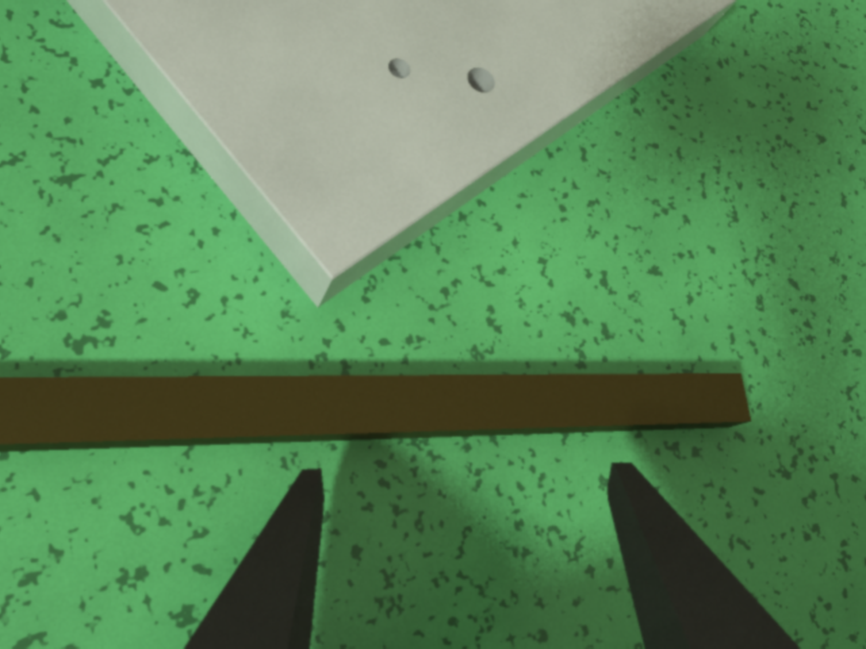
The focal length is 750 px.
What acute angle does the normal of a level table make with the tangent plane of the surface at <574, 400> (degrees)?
90
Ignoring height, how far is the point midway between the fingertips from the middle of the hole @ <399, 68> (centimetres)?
10
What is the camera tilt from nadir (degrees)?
26
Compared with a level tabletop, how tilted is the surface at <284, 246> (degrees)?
90
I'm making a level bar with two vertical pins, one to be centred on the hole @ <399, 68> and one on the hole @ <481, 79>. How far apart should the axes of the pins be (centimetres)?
2
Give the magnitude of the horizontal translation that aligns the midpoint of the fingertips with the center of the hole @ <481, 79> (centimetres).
10
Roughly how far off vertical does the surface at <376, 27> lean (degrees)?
90
